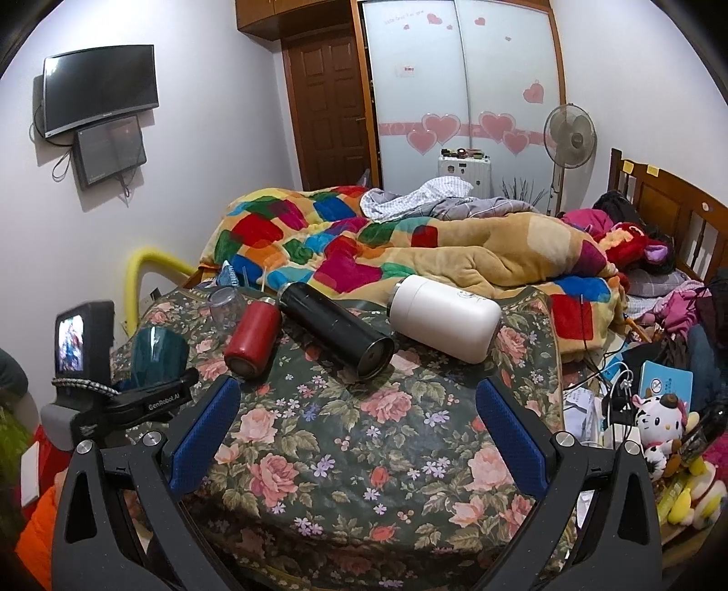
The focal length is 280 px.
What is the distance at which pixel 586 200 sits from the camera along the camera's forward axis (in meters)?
1.369

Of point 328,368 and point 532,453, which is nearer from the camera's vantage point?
point 532,453

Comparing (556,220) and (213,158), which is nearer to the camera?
(556,220)

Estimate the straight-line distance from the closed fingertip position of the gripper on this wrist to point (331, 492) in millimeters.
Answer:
196

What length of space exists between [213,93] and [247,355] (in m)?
2.146

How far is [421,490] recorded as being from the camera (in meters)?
0.230

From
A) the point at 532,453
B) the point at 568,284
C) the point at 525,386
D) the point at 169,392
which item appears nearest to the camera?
the point at 532,453

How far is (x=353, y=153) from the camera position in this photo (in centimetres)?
257.2

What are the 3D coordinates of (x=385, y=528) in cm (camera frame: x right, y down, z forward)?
(2.9, 21.8, 20.2)

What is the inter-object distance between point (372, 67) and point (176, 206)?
1.709 metres

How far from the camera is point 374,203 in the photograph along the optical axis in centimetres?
108.3

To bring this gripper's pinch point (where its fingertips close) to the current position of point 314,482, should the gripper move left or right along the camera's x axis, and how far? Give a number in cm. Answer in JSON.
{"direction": "left", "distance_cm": 4.4}

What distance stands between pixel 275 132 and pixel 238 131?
64.6cm

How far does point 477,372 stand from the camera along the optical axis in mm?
333

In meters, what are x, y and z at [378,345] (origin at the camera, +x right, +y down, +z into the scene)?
(0.028, 0.054, 0.335)

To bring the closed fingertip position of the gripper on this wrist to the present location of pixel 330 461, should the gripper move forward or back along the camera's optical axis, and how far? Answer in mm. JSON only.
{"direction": "forward", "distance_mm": 140}

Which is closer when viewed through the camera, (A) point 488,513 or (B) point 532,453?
(B) point 532,453

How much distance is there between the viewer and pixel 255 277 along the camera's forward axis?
0.744 metres

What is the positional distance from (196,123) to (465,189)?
1728 millimetres

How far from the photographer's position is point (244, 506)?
228mm

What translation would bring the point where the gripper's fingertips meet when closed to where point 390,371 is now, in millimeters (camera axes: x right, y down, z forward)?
(45, 56, 229)

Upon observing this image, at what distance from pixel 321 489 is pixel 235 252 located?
0.744 m

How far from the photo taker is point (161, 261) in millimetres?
1282

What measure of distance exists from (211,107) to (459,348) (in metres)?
2.197

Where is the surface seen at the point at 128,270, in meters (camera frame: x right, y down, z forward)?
(-1.150, -0.153, 1.082)

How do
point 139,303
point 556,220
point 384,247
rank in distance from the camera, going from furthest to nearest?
point 139,303 > point 384,247 > point 556,220

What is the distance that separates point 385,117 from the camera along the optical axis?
1808mm
